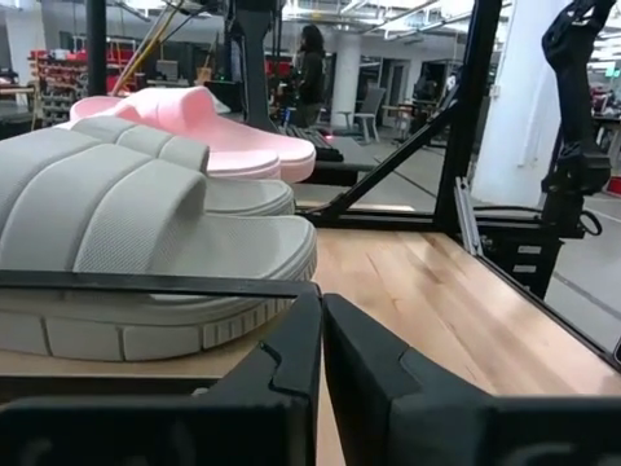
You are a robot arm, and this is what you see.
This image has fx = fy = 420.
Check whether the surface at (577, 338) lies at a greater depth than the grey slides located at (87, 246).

yes

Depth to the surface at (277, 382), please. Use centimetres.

6.1 centimetres

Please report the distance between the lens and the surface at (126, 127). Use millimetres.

248 millimetres

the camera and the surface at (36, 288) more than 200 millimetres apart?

no

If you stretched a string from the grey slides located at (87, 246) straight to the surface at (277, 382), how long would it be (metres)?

0.101 metres

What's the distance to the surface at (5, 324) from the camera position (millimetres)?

134 millimetres

